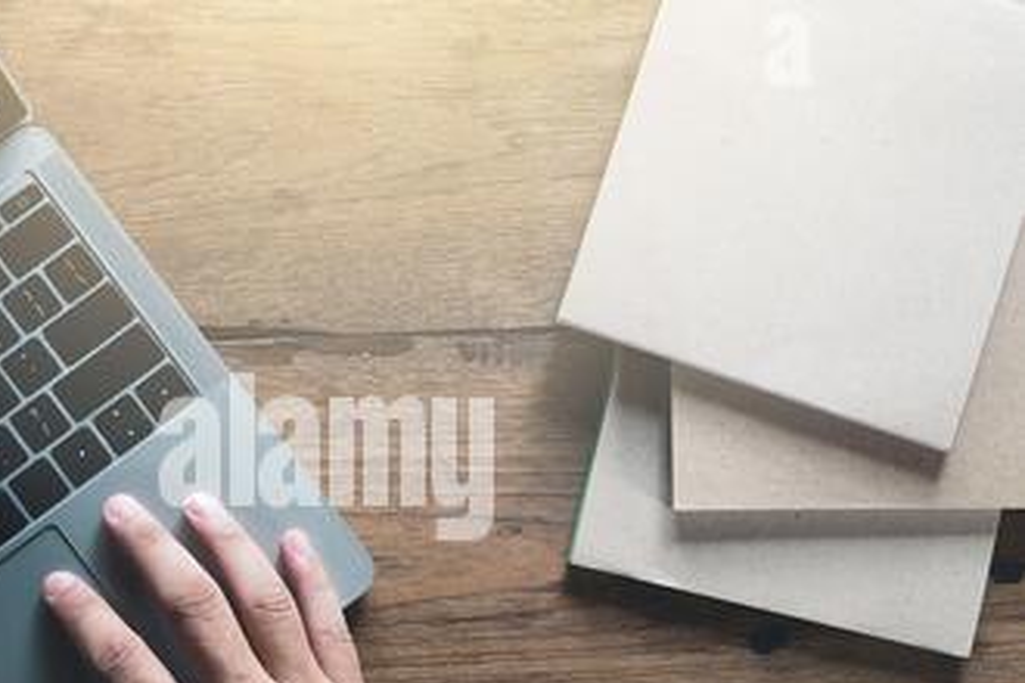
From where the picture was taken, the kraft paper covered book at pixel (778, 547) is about 107.6 cm away.
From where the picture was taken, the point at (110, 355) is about 103.7 cm away.
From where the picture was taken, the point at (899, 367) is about 106.2 cm away.
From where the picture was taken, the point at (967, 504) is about 107.1 cm away.
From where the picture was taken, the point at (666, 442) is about 108.1 cm away.
